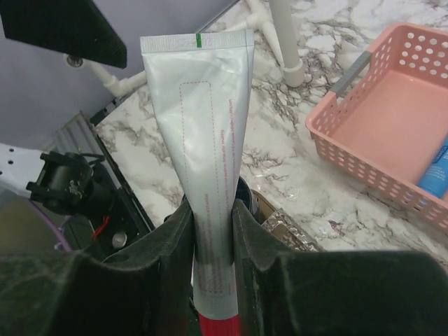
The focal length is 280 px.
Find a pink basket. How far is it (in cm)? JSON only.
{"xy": [383, 133], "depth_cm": 40.0}
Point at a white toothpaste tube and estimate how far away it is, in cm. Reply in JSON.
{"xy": [198, 73], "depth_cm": 11.7}
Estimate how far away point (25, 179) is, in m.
0.370
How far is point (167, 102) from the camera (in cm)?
12.1
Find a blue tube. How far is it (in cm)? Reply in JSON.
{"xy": [432, 182], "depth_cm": 32.6}
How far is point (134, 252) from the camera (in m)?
0.078
